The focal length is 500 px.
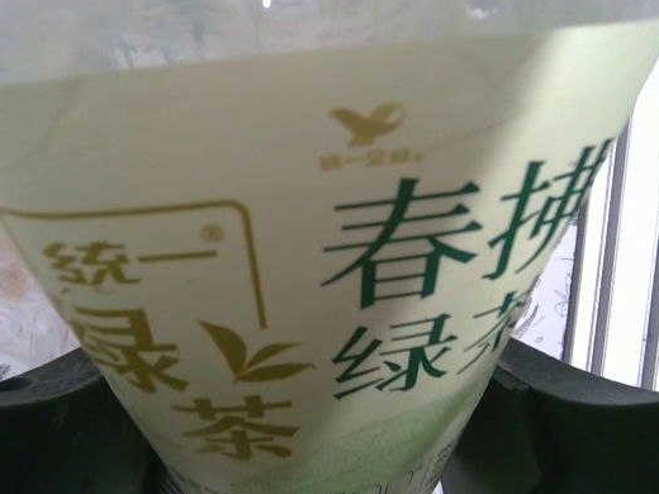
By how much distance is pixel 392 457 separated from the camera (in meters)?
0.079

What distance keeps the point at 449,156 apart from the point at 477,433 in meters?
0.062

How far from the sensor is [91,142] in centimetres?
4.0

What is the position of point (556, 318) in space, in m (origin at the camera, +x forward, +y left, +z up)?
(0.310, -0.139, -0.044)

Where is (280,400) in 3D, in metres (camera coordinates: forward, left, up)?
(0.064, 0.006, -0.020)

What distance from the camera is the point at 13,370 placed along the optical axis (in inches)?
13.63

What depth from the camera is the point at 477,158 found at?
4.6cm

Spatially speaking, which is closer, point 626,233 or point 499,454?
point 499,454

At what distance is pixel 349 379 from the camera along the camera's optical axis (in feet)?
0.206

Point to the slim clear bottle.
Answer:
[287, 241]

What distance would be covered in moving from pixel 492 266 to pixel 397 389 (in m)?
0.022

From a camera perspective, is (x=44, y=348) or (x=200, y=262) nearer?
(x=200, y=262)

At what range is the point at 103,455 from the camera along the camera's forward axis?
2.86 inches

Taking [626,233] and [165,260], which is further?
[626,233]

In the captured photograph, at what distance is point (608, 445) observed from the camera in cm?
5.2

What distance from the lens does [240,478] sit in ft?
0.255

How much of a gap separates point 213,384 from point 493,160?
4.1 cm

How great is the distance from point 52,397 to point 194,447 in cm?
2.2
